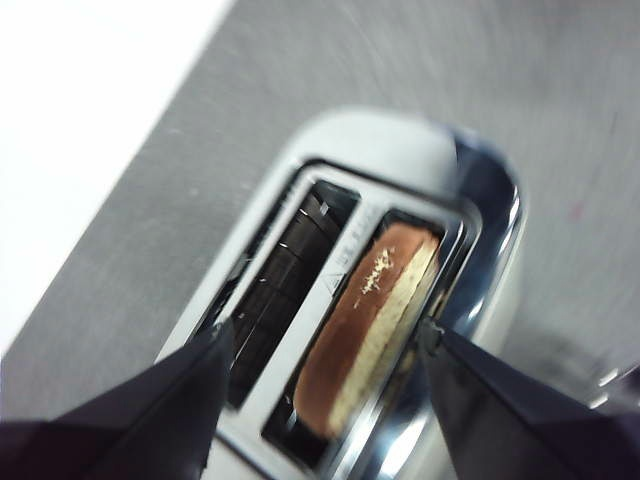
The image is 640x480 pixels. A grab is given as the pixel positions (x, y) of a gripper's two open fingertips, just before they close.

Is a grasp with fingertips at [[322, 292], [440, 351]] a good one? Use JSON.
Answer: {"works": true}

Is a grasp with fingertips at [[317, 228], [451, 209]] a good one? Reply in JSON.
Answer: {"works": false, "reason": "misses"}

